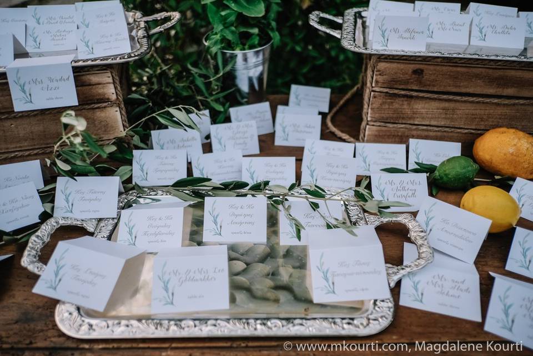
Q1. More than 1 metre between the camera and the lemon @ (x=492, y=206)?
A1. No

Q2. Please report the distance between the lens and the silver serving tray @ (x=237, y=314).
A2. 0.525 metres

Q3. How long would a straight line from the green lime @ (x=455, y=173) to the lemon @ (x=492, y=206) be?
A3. 0.087 metres

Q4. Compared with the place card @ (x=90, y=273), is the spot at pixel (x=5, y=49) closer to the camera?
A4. No

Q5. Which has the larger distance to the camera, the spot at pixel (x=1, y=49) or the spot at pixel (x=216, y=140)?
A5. The spot at pixel (x=216, y=140)

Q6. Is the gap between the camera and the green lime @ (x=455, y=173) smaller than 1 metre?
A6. Yes

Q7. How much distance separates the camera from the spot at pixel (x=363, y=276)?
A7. 0.548 metres

